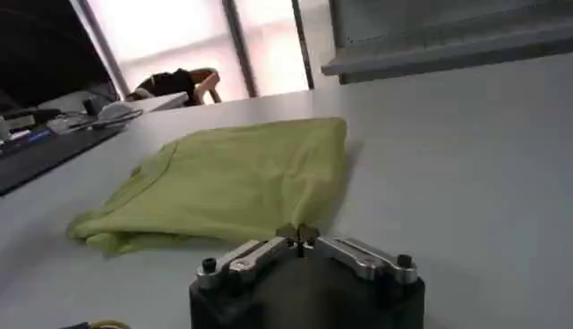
distance from camera to the spot at pixel <143, 43>	2.17 m
the spot at pixel <490, 222> depth from viewpoint	0.19 m
camera depth of the spot at pixel <413, 120>	0.37 m
the spot at pixel <29, 34> z-depth	0.93 m
Euclidean the spot at pixel <85, 84>–the spot at pixel <413, 120>	1.16 m
the spot at pixel <129, 63> distance from lens	2.32 m
